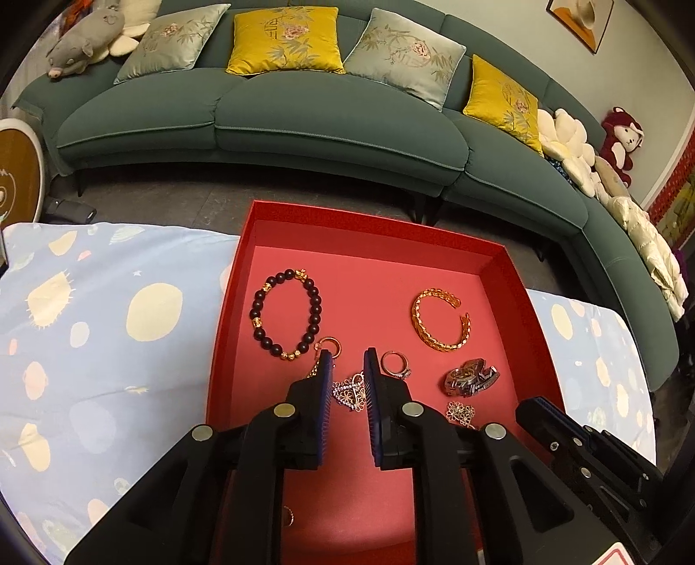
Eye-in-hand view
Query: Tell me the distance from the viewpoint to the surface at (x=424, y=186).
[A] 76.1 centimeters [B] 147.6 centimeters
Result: A
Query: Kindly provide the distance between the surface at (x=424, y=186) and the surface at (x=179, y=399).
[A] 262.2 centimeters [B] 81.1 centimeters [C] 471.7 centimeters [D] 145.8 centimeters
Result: B
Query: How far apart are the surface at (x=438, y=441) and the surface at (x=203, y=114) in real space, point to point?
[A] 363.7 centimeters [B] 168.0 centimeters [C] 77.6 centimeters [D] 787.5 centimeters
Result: C
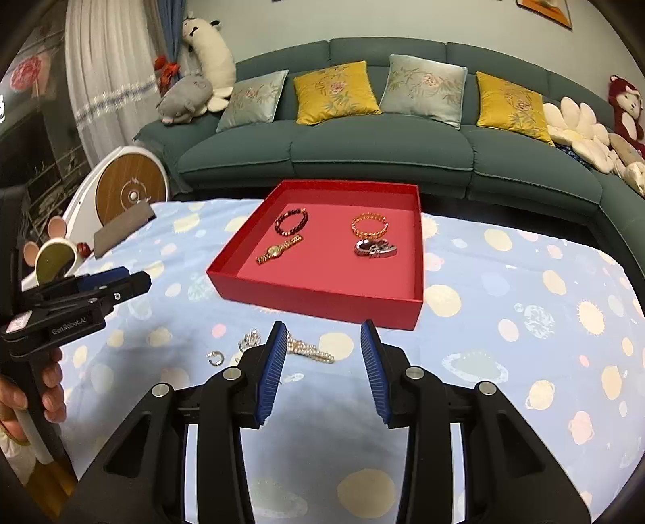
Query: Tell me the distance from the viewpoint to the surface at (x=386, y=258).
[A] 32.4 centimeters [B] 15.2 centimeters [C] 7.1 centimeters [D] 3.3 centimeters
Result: A
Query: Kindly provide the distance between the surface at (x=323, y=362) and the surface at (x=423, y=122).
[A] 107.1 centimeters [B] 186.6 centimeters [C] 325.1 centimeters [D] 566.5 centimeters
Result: A
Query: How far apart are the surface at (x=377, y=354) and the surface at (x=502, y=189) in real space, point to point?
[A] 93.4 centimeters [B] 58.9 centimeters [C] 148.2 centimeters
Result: A
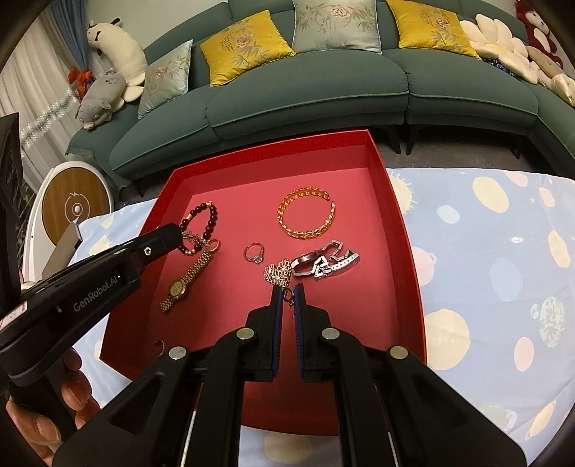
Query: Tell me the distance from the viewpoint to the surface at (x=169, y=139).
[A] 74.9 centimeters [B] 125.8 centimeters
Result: A
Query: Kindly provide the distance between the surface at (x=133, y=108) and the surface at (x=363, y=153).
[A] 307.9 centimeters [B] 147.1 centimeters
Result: B
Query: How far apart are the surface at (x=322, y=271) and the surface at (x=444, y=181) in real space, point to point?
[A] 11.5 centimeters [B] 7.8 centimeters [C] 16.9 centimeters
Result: C
